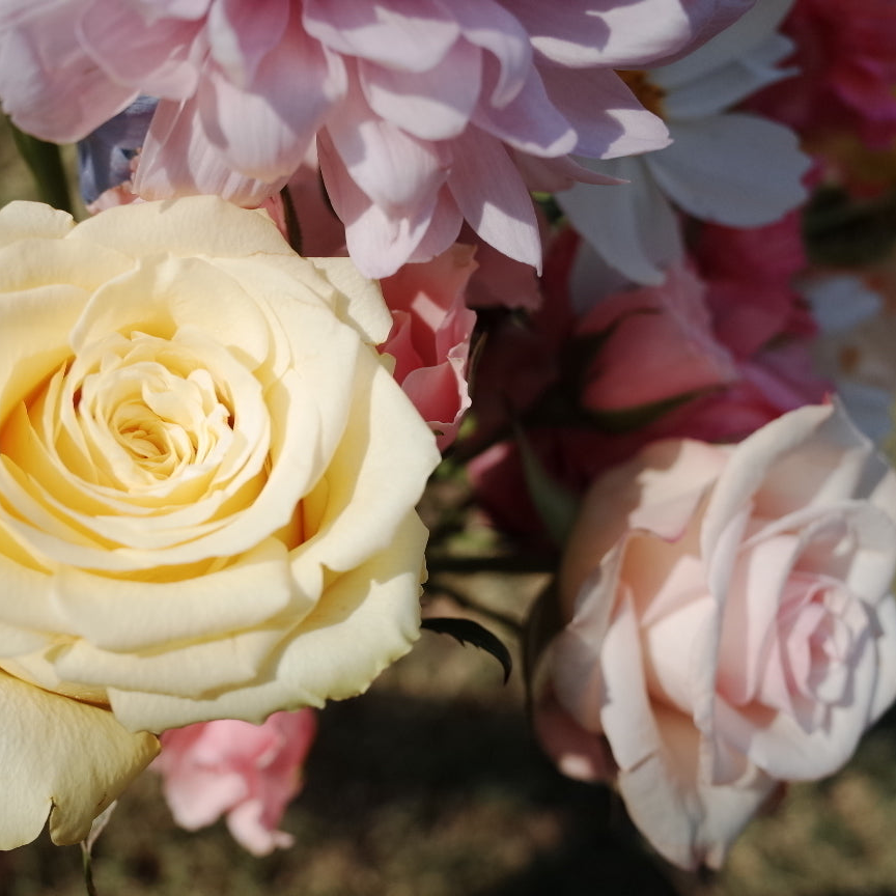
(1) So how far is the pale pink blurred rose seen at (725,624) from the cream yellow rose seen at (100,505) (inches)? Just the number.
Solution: 4.7
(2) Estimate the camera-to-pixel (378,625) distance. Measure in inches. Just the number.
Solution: 8.1
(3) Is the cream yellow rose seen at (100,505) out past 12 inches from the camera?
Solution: No.
